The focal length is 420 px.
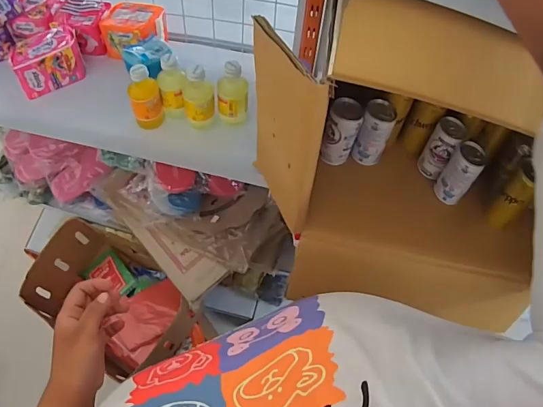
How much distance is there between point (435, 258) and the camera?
710 mm

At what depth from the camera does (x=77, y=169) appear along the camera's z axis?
1.004 meters

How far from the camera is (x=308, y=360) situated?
9.90 inches

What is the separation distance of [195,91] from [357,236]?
1.138 ft

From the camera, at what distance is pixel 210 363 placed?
29.5 cm

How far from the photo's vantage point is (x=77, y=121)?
0.782 meters

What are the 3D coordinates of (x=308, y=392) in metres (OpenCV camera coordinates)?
(0.024, 0.111, 0.228)

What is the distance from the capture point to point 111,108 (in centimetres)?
75.5

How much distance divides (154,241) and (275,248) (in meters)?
0.278

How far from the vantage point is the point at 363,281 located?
0.676 m

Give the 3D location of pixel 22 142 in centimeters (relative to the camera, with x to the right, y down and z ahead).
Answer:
(-63.1, -15.7, 92.6)

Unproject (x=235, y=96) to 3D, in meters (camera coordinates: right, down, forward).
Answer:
(-0.056, -0.171, 0.658)

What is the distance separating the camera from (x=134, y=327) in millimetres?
997

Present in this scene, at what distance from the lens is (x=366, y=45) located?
0.353 meters
